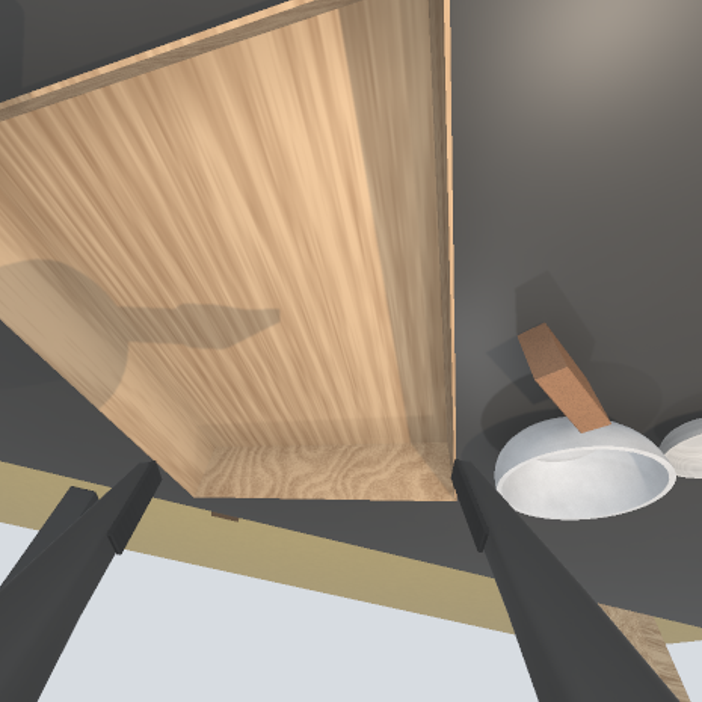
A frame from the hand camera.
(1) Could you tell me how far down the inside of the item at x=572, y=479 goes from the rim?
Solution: 4.9 centimeters
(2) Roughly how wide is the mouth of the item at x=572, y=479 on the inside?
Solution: 13.3 centimeters
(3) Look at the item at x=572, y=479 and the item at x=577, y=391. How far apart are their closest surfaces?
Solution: 1.4 centimeters
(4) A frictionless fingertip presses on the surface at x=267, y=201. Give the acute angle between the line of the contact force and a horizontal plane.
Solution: 90 deg
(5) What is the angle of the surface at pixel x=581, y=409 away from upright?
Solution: 90 deg
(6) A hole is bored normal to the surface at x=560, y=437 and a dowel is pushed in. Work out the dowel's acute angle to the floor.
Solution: 9 deg
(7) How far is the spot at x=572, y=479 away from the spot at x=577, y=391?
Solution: 19.6 centimeters
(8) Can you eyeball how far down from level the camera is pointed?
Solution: 47 deg
